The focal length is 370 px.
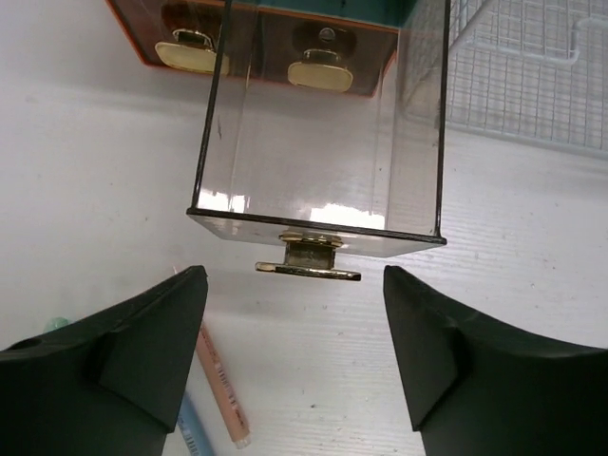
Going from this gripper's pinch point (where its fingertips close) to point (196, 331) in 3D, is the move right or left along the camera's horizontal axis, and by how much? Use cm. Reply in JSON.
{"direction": "left", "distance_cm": 3.5}

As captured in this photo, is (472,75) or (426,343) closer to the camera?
(426,343)

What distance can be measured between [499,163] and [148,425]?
10.81 inches

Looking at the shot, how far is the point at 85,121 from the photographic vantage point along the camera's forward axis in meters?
0.251

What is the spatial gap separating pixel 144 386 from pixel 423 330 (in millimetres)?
73

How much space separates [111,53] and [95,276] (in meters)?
0.157

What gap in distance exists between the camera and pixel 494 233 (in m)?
0.264

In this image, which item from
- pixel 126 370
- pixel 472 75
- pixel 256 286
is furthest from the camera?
pixel 472 75

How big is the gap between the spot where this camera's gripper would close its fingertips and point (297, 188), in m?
0.117

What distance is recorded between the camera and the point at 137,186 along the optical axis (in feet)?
0.812

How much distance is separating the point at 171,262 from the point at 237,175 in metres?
0.072

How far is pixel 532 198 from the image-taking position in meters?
0.271

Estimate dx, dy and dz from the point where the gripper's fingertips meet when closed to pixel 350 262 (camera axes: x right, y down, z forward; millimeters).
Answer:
(35, 4, 103)

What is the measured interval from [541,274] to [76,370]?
0.286 meters

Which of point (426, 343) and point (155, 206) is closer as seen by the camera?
point (426, 343)

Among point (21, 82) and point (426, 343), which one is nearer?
point (426, 343)

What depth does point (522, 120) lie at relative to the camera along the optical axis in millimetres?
280

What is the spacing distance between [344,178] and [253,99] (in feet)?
0.281

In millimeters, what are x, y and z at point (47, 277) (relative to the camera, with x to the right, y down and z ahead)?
(-164, 28, 234)

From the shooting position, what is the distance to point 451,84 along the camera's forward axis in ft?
0.917

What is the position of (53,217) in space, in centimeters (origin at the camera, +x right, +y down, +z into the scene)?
(-16.5, -1.1, 24.0)

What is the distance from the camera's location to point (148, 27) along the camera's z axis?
213 mm

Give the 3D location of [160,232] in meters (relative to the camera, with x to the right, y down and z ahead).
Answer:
(-0.097, -0.001, 0.244)

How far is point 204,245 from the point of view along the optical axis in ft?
0.804

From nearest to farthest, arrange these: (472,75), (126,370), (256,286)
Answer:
(126,370) < (256,286) < (472,75)

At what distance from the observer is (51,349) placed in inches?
2.70

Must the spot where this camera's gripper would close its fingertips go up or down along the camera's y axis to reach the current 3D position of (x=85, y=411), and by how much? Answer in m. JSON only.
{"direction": "down", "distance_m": 0.018}
